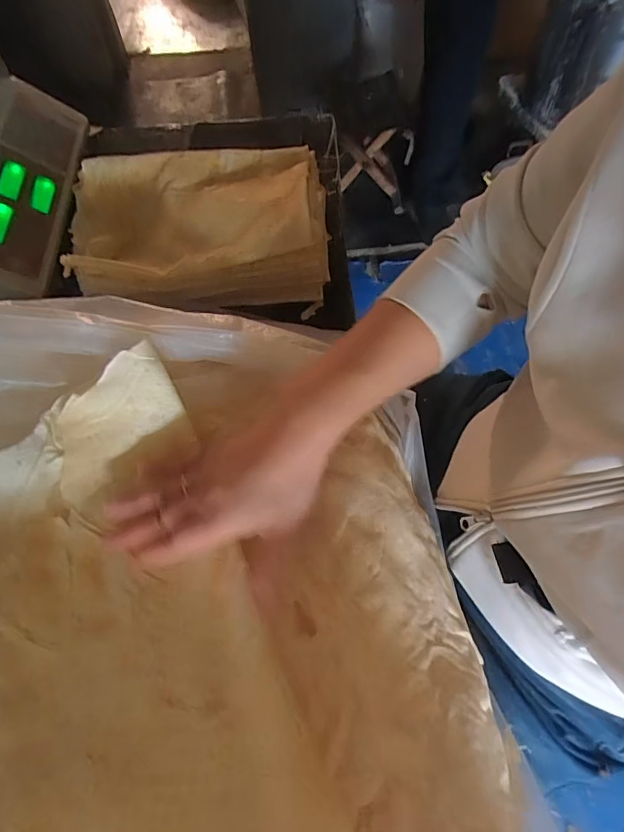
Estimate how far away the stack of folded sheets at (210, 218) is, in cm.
54.2
